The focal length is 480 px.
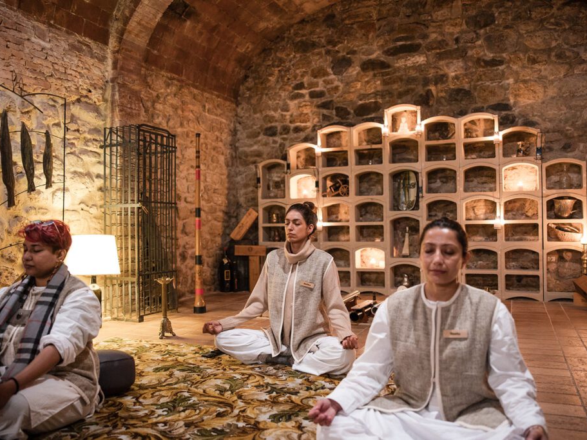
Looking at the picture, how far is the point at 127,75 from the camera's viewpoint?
540 cm

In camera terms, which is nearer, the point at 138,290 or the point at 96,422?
the point at 96,422

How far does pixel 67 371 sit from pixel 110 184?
3.19m

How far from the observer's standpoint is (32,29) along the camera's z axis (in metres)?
4.51

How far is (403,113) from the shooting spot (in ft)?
20.8

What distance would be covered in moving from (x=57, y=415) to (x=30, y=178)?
114 inches

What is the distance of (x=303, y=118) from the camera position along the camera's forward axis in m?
7.01

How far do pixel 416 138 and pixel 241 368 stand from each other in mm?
4050

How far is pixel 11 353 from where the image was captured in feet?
6.54

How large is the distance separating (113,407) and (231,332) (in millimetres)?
969

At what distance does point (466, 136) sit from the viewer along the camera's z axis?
6085 mm

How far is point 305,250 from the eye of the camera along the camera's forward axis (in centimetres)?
297

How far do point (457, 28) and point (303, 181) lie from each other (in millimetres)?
2846

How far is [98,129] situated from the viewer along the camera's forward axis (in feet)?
17.0

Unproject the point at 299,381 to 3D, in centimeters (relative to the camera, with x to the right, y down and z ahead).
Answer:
(3, 91, 273)

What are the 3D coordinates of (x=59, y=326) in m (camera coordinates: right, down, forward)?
(-0.91, 0.42, 1.92)

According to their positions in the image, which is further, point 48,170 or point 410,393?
point 48,170

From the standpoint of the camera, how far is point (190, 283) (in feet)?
21.0

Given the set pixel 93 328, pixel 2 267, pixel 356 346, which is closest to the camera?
pixel 93 328

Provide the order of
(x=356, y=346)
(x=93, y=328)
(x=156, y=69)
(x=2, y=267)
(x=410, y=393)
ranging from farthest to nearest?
(x=156, y=69) → (x=2, y=267) → (x=356, y=346) → (x=93, y=328) → (x=410, y=393)

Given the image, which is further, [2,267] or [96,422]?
[2,267]

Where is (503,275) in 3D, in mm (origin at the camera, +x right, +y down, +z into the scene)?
(2492, 657, 5679)

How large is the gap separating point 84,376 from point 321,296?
4.51 ft
